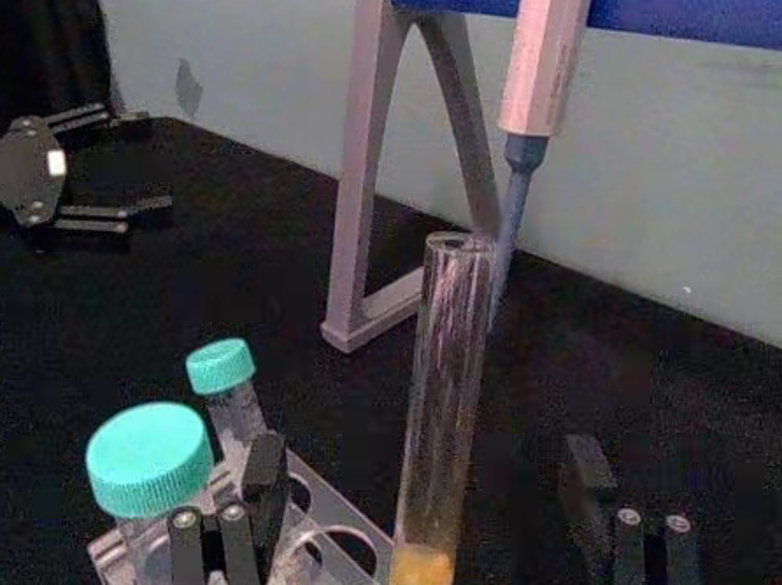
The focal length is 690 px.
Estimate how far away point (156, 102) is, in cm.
91.1
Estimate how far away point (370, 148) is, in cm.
39.1
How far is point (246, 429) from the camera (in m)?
0.24
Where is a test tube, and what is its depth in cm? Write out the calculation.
Position in the image: (458, 260)
Opposite edges: (409, 411), (474, 418)
Apparent size = √((474 − 409)² + (418 − 411)²) = 65 px
Actual size ≈ 1.7 cm
Distance from the camera = focal length × actual size / apparent size = 690 × 1.7 / 65 = 18.0 cm
